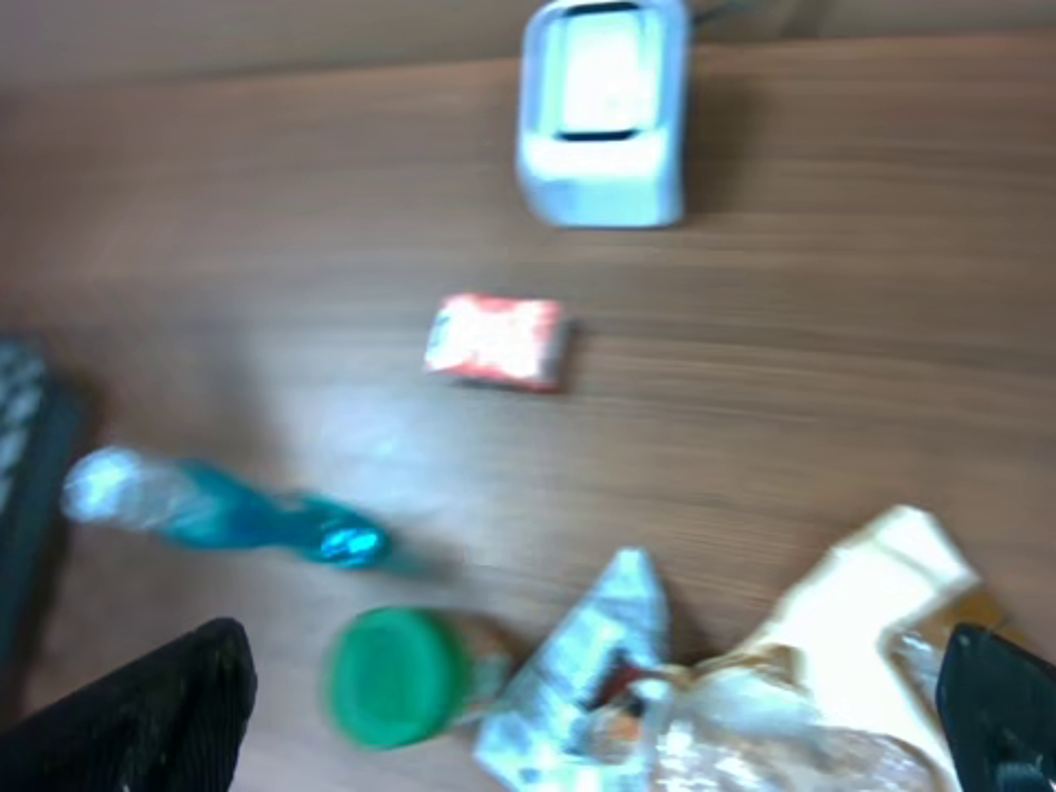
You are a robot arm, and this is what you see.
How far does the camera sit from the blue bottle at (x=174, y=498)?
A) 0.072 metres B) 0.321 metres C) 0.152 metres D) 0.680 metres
B
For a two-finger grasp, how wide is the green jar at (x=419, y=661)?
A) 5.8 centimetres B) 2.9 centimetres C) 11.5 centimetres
A
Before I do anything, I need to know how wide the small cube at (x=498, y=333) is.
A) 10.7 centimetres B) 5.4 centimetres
B
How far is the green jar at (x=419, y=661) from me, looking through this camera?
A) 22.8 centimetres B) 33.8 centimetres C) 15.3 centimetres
B
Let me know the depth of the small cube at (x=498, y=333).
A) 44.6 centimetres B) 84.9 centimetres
A
